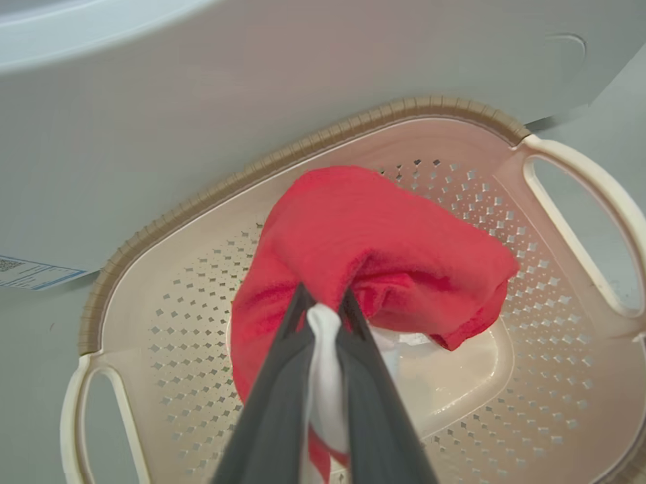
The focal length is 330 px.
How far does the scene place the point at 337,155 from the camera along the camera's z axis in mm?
211

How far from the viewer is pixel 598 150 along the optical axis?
346 mm

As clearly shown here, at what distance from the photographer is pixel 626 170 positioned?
336 mm

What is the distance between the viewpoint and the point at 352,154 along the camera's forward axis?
209mm

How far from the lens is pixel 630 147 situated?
1.117 ft
